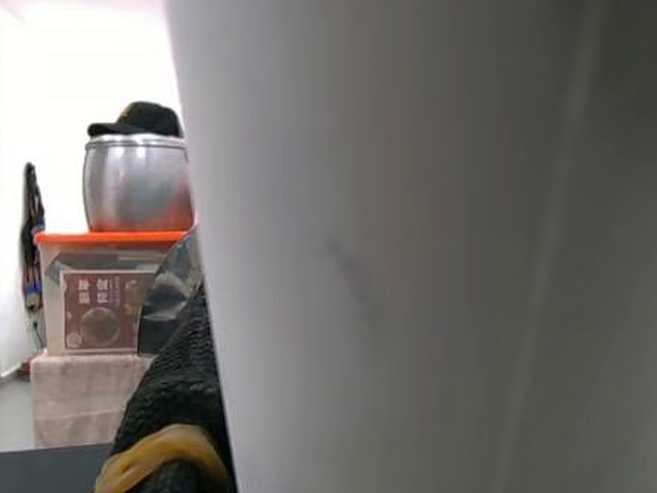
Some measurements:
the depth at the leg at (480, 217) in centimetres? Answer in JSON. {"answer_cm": 4.6}
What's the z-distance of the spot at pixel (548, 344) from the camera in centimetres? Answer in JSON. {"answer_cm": 5.1}
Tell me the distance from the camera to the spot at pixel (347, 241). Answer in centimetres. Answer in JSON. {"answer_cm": 5.0}
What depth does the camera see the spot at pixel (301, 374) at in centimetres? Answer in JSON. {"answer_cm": 5.8}
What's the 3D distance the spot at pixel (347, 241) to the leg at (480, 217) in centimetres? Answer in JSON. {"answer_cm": 1.1}
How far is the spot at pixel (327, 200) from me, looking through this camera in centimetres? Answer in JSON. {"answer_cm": 4.9}
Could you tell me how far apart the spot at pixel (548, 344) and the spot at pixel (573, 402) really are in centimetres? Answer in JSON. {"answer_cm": 0.7}
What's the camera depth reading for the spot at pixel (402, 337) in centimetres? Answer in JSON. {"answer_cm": 5.2}
